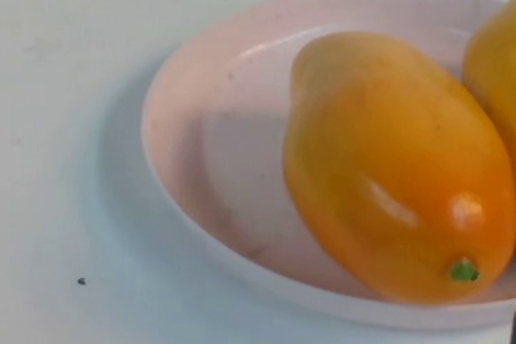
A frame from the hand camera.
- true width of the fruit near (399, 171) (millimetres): 64
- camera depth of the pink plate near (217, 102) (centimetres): 34.5
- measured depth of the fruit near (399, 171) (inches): 9.1
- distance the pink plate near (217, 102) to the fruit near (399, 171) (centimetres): 12.9
